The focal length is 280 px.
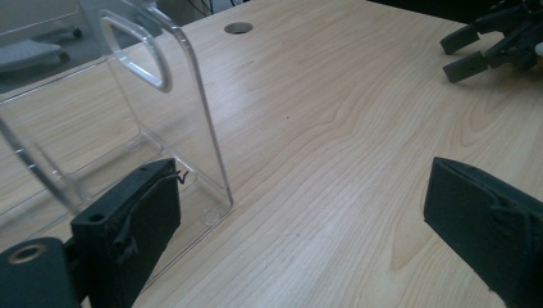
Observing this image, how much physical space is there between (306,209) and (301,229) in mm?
18

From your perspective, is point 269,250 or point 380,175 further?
point 380,175

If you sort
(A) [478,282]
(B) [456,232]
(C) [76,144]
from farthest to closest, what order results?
(C) [76,144] > (A) [478,282] > (B) [456,232]

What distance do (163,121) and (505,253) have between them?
0.213 m

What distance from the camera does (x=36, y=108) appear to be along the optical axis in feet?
1.100

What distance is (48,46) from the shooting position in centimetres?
155.3

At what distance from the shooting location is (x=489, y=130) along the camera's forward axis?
28.1cm

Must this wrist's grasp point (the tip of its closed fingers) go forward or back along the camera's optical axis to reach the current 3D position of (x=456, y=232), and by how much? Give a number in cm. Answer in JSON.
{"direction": "back", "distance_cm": 3.3}

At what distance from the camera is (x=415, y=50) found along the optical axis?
401mm

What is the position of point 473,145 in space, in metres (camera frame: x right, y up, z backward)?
(0.195, 0.008, -0.267)

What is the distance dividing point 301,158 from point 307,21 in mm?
325

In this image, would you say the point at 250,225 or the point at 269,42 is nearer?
the point at 250,225

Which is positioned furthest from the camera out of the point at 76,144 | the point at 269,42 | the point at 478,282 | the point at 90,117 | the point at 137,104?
the point at 269,42

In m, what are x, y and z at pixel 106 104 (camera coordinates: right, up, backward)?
(-0.200, 0.060, -0.334)

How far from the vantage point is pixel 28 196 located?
0.241 metres

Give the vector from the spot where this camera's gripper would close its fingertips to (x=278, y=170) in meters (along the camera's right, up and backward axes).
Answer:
(-0.004, -0.007, -0.141)

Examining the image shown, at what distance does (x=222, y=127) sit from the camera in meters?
0.297

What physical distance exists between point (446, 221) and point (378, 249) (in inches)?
5.01

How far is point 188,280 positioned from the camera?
190 mm

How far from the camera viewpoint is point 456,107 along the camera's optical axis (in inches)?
12.17

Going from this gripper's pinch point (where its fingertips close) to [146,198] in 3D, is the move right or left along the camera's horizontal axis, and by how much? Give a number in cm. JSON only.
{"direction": "left", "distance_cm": 4.3}

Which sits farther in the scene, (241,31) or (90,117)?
(241,31)

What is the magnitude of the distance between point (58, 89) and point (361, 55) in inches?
16.26

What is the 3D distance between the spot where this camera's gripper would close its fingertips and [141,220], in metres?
0.061

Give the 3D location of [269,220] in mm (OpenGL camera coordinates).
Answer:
(-2, -52, -220)

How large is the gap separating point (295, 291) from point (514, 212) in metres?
0.148

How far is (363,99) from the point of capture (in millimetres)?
323
